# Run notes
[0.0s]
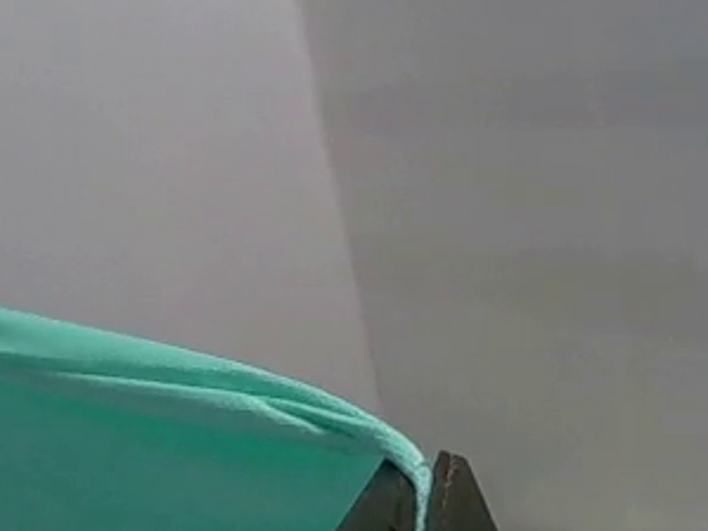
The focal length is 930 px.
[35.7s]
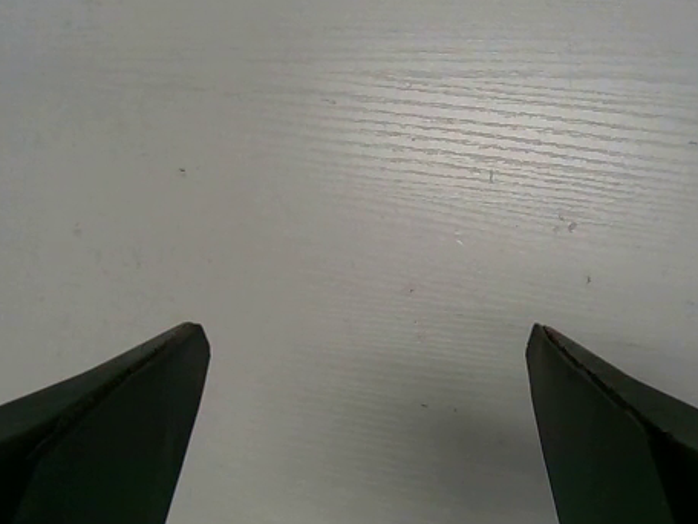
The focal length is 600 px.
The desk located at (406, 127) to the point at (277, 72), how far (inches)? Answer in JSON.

{"value_in": 2.7}

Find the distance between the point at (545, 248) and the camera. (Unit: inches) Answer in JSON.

{"value_in": 9.9}

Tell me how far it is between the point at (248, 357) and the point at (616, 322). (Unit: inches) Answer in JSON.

{"value_in": 6.7}

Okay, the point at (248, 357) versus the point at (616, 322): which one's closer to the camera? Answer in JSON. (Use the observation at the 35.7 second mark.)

{"value": "point at (616, 322)"}

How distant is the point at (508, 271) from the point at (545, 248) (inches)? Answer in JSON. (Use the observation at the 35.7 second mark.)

{"value_in": 0.7}

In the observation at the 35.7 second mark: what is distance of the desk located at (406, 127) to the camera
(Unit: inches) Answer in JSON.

{"value_in": 10.5}

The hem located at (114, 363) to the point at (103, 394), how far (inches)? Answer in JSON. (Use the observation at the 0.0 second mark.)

{"value_in": 0.3}

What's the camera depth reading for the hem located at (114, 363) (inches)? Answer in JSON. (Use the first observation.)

{"value_in": 7.7}

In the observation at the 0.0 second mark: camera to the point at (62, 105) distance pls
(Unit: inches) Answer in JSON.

{"value_in": 36.9}

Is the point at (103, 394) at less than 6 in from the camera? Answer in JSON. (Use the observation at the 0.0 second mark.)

{"value": false}

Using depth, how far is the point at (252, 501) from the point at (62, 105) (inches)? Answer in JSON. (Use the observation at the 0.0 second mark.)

{"value_in": 32.3}

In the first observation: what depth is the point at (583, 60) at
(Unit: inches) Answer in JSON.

{"value_in": 33.6}

